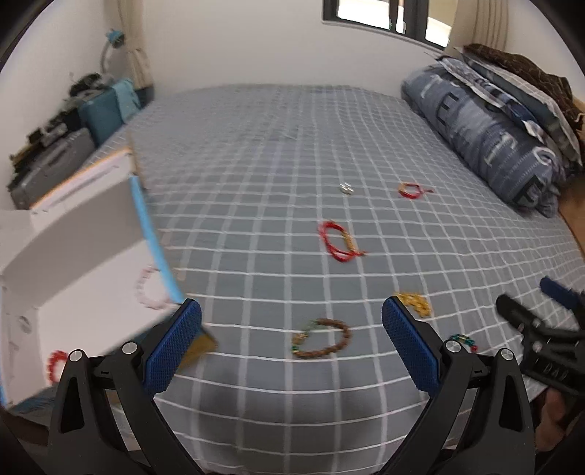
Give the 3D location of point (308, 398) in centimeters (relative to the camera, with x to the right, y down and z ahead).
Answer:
(1.8, 16.0, 18.6)

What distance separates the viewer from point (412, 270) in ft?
0.975

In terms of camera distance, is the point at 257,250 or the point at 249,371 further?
the point at 257,250

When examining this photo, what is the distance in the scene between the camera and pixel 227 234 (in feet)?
1.106

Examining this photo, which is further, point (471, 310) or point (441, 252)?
point (441, 252)

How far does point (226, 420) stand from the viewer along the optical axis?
166 mm

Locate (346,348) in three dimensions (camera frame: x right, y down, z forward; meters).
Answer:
(0.062, 0.122, 0.225)

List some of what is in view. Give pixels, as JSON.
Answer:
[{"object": "brown bead bracelet", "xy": [321, 337]}, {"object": "white box", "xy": [73, 255]}]

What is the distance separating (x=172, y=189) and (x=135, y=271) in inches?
8.51

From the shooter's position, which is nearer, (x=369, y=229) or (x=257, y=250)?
(x=257, y=250)

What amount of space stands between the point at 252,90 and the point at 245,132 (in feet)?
1.519

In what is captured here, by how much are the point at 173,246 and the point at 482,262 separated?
0.543 m

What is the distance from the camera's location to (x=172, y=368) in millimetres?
72

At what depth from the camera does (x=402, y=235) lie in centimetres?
34.7

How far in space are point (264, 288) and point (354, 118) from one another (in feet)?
2.577

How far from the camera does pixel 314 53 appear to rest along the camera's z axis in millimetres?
830

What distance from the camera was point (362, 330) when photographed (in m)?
0.240

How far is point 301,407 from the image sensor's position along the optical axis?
179 mm
